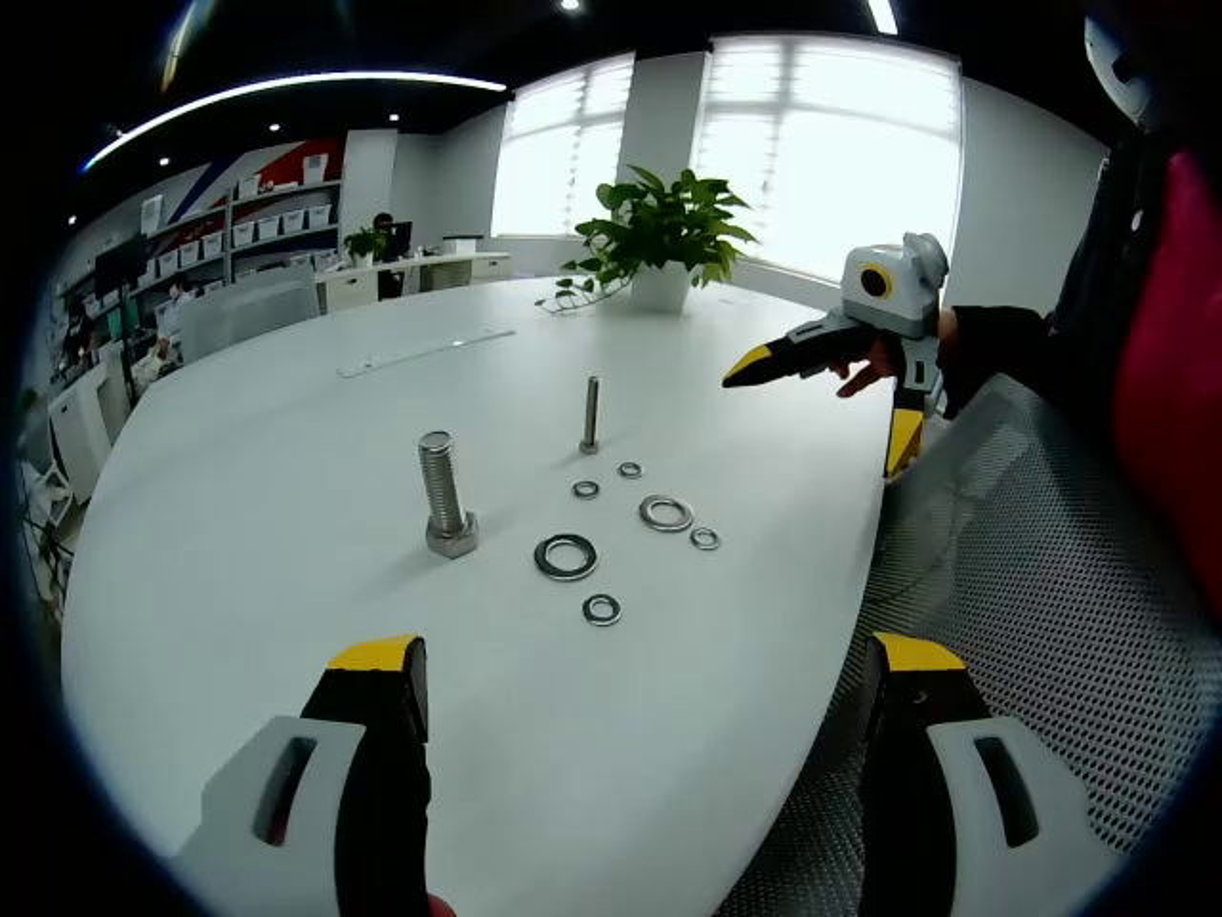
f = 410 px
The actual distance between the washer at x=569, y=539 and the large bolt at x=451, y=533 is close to 70 millimetres.
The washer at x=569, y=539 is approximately 36 millimetres in width.
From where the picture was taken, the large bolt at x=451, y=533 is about 208 millimetres away.
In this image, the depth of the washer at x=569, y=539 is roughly 236 millimetres.
